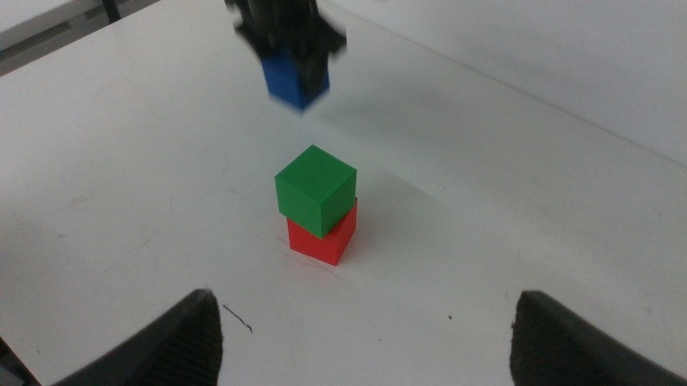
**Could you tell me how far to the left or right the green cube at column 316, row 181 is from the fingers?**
Left by 3.1cm.

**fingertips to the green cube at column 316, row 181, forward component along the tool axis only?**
About 28.9cm.

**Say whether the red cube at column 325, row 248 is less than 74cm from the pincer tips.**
Yes.

